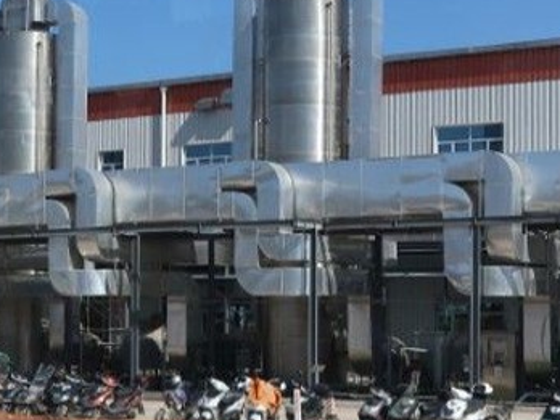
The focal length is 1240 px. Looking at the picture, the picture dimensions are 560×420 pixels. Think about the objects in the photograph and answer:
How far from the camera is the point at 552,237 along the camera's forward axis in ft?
78.4

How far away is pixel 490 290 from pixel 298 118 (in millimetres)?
6859

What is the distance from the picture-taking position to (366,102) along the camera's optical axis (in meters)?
27.3

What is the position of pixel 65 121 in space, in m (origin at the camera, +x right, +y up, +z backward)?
(-5.47, 2.24, -32.07)

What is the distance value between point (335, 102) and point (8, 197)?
24.5 ft

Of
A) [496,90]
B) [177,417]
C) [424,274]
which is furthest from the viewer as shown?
[496,90]

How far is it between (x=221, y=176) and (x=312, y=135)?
289 centimetres

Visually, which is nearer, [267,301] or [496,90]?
[267,301]

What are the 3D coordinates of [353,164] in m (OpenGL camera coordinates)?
(1.41, 0.86, -23.85)

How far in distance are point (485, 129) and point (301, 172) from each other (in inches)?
348

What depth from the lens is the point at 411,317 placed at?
30357 millimetres

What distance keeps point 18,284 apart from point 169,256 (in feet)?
13.9

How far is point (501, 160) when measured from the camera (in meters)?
22.1

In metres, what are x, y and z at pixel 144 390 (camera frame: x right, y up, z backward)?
(-2.76, -3.66, -25.00)

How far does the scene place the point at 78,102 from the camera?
106 feet

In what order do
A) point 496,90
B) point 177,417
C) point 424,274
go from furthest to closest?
point 496,90
point 424,274
point 177,417

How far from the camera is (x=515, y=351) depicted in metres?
24.2

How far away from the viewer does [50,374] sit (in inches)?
915

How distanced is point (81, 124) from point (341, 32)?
317 inches

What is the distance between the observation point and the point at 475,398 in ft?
58.0

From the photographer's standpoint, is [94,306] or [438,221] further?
[94,306]

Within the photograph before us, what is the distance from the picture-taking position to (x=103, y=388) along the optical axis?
70.0 ft
